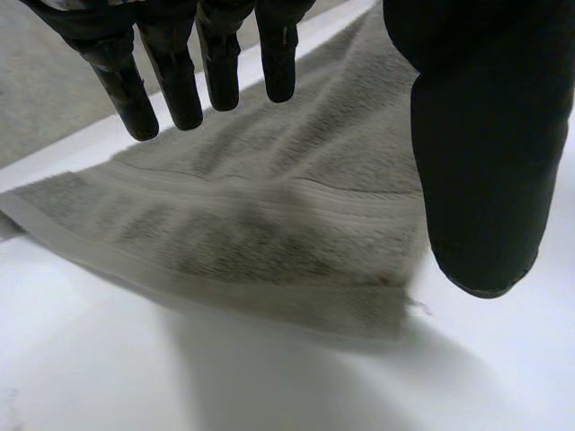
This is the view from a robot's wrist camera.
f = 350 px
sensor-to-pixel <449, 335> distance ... 19 cm.
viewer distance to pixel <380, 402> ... 17 cm.
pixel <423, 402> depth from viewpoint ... 17 cm.
